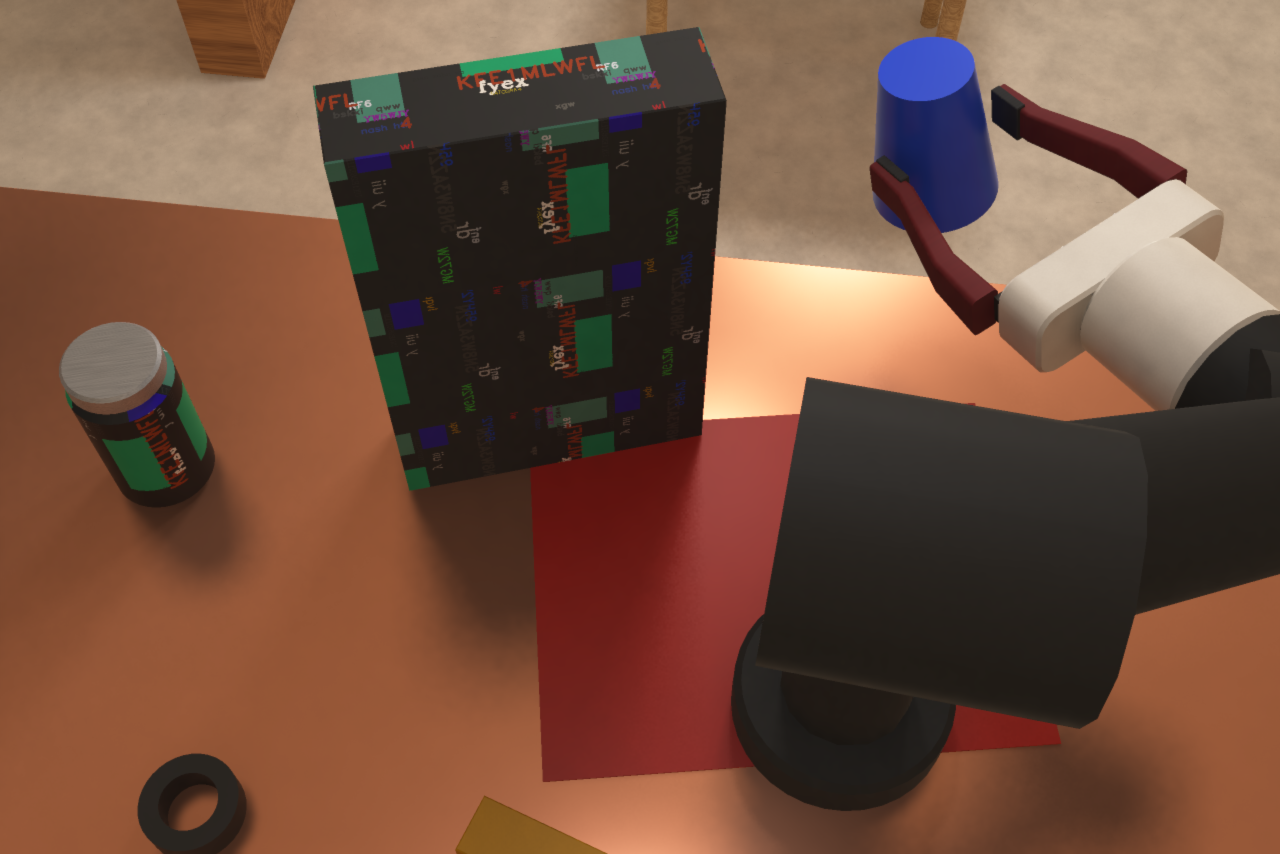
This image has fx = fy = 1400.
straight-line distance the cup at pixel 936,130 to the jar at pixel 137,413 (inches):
19
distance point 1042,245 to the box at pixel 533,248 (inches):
56
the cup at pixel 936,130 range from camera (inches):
31
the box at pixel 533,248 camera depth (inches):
28
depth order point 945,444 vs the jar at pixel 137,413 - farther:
jar at pixel 137,413
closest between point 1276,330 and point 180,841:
point 1276,330
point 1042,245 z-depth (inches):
79
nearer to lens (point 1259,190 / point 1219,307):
point 1219,307
